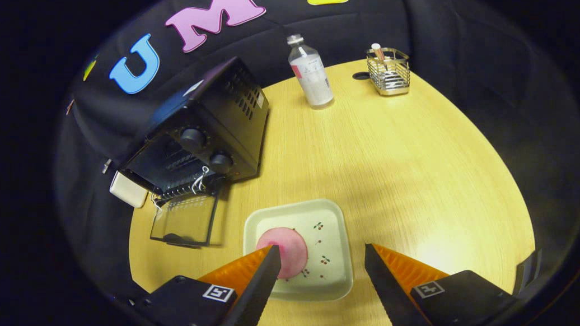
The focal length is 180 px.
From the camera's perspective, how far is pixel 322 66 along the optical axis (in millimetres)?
318

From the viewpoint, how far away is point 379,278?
8.6 centimetres

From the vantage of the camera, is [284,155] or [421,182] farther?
[284,155]

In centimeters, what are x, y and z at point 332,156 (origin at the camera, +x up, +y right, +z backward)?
(1.2, 6.7, -28.7)

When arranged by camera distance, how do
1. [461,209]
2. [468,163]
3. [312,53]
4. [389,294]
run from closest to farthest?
[389,294], [461,209], [468,163], [312,53]

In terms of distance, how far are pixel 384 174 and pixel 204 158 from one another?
272 mm

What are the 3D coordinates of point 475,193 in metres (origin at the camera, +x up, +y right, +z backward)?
(-0.041, 0.235, -0.140)

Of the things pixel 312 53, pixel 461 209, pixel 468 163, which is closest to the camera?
pixel 461 209

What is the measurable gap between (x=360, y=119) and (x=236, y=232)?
31.6 cm

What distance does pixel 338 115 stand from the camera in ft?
1.140

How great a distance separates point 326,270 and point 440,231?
0.487 ft

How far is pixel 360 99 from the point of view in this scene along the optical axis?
1.153ft

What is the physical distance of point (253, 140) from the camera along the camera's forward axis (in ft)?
1.074

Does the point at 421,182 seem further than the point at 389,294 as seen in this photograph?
Yes

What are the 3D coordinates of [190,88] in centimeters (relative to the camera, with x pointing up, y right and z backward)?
(14.7, -17.7, -25.8)

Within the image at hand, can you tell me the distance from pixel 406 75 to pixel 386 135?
0.587 ft

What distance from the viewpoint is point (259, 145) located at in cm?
34.4

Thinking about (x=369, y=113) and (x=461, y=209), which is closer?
(x=461, y=209)

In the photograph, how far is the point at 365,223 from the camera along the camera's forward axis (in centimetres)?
19.7

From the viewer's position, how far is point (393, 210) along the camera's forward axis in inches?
7.49

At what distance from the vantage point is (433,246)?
13.8 cm

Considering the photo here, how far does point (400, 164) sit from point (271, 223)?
210mm

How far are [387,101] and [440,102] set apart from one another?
0.118 meters
